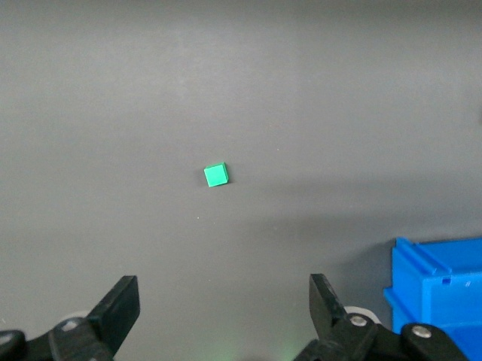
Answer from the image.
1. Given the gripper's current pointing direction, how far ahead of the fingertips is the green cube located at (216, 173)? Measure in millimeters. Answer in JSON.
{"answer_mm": 402}
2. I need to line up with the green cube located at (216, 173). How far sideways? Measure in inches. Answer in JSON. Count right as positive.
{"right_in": -1.6}
